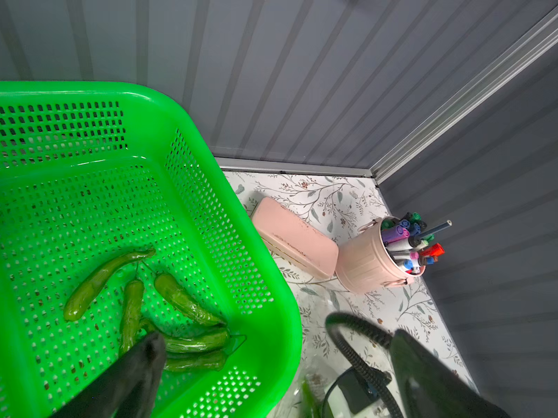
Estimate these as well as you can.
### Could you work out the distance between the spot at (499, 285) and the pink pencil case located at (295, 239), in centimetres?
43.3 cm

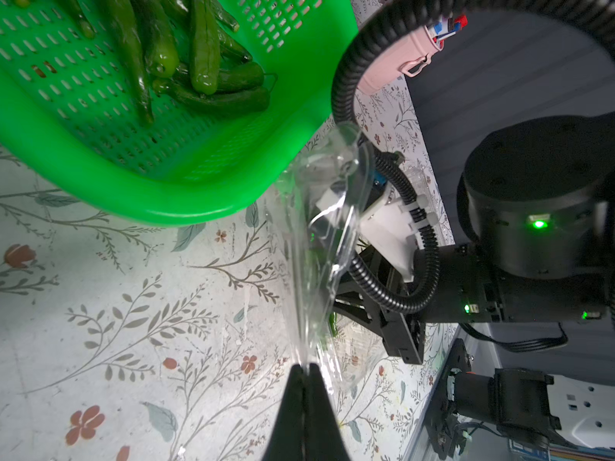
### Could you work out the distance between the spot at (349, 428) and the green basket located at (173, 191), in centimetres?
29.8 cm

